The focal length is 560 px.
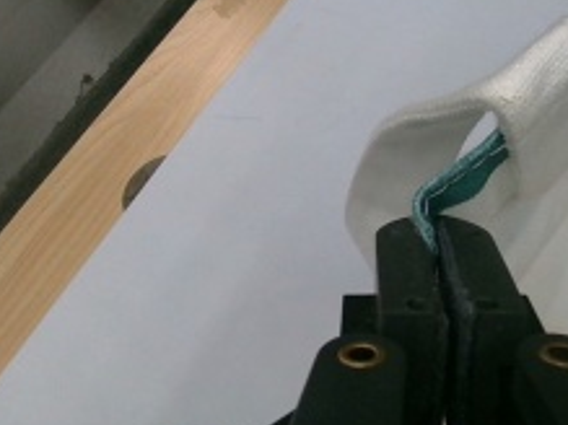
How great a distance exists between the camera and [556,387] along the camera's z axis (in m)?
0.06

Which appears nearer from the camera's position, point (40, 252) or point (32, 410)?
point (32, 410)

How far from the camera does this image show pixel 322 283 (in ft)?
0.85

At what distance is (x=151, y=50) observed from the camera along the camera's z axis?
1.40 m

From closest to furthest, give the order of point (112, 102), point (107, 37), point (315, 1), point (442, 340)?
point (442, 340) → point (315, 1) → point (112, 102) → point (107, 37)

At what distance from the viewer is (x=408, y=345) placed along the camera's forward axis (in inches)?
3.05

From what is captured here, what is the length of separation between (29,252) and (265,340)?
0.596 feet

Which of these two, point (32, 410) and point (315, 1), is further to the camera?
point (315, 1)

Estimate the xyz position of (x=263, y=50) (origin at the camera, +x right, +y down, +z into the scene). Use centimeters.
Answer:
(-1.1, -9.9, 35.3)

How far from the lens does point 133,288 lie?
29.7 centimetres

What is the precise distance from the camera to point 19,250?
14.46 inches

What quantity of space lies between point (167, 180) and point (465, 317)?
0.879 feet

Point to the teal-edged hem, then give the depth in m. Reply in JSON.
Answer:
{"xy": [444, 190], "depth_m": 0.107}

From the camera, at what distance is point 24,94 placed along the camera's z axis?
1.47 m

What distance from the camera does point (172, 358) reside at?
0.27 metres

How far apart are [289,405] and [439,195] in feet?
0.52

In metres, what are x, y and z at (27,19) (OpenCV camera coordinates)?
(-0.669, -0.511, 1.630)

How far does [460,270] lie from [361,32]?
27.4 cm
